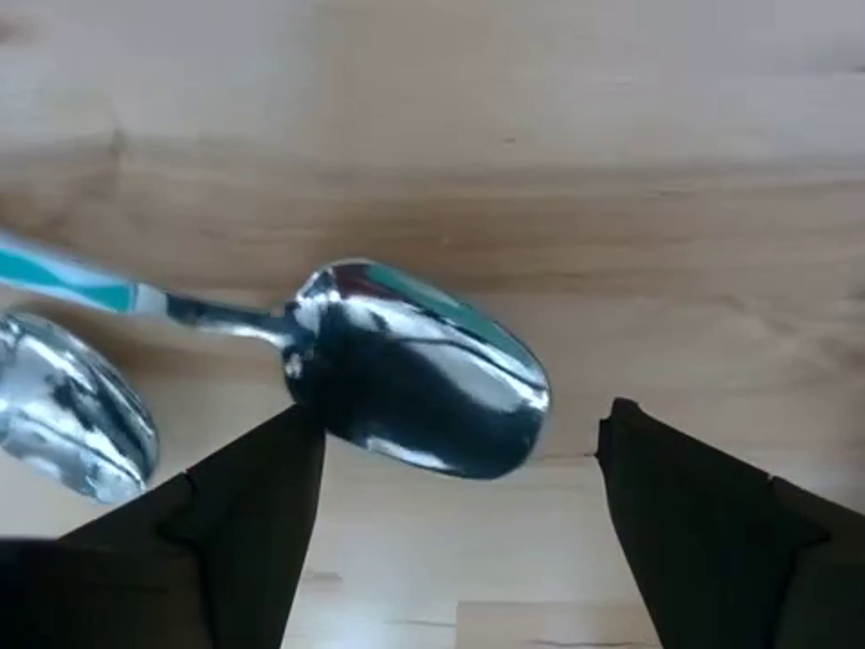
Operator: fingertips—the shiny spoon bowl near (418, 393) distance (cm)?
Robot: approx. 1.1cm
